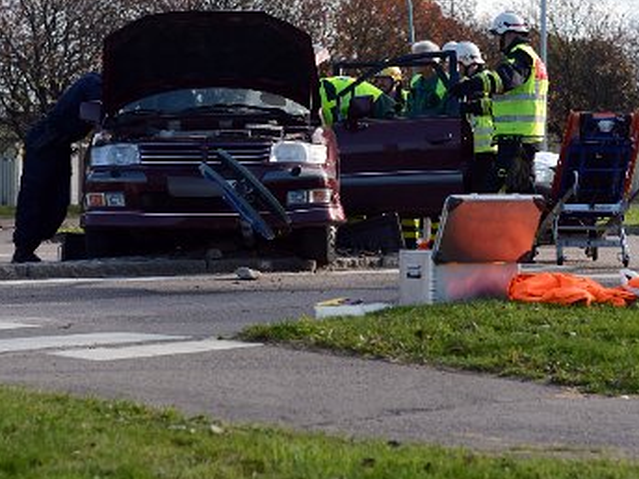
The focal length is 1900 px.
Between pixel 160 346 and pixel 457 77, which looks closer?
pixel 160 346

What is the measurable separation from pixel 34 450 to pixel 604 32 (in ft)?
223

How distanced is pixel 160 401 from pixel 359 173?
1095 cm

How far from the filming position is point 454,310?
35.9ft

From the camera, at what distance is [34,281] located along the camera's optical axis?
1616cm

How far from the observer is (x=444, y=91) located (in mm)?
19010

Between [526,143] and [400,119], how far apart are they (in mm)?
1322

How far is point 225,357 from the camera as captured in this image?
10023mm

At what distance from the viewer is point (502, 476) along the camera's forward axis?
6.06 meters

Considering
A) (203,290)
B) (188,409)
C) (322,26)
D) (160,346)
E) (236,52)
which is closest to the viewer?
(188,409)

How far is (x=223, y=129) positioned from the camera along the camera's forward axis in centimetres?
1736

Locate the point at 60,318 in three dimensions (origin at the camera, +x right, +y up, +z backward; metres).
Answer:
(-1.70, -0.52, -12.51)

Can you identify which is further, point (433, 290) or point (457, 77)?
point (457, 77)

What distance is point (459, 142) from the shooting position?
1862 cm

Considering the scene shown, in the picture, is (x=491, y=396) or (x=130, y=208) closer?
(x=491, y=396)

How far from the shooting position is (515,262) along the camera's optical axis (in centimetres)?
1189

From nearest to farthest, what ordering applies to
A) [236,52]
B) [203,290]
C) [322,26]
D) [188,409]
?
[188,409] < [203,290] < [236,52] < [322,26]

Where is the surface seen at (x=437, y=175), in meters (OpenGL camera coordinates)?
(1.17, 0.63, -18.73)

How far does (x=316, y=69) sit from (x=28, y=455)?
11.7m

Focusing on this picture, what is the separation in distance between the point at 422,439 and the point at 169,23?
1063 cm

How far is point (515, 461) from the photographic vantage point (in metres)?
6.38

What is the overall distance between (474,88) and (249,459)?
1243cm

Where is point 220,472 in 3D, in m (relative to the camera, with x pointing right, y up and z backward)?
(-0.32, -0.76, -6.24)
